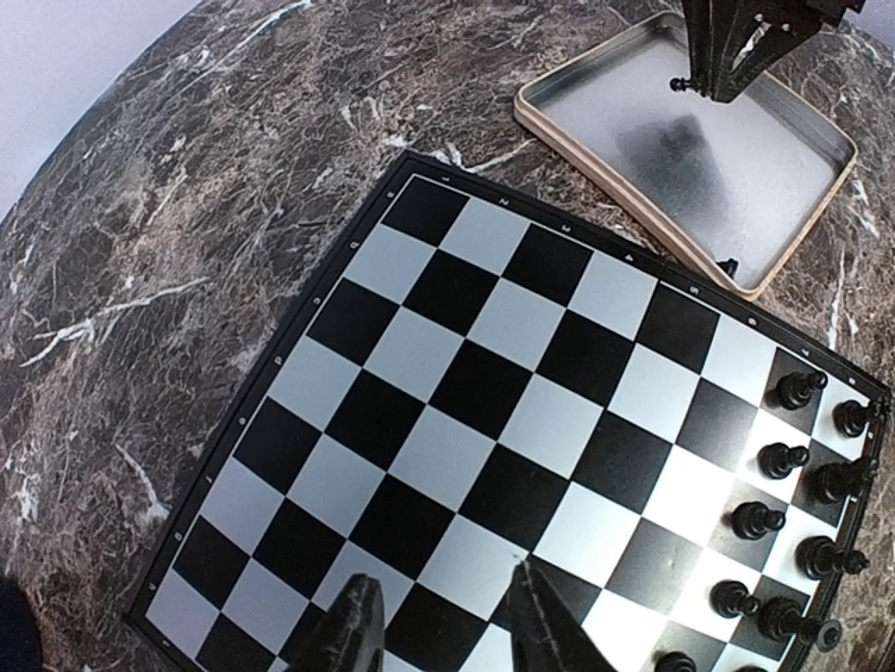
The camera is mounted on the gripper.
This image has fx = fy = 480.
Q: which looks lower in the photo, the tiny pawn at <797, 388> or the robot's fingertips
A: The robot's fingertips are lower in the photo.
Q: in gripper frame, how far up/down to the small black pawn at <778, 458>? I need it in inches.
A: Move the gripper 0.8in down.
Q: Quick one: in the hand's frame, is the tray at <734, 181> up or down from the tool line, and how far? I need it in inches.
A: Move the gripper 3.0in up.
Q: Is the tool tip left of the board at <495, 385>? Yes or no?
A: yes
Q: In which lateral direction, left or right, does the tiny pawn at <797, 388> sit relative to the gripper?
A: Right, that's it.
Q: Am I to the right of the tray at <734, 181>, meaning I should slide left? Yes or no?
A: no
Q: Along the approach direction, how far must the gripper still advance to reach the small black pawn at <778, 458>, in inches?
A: That'd be 2.4in.
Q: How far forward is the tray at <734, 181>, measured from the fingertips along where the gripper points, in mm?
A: About 180mm.
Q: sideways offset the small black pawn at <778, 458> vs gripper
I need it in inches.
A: About 5.4in right, I think.
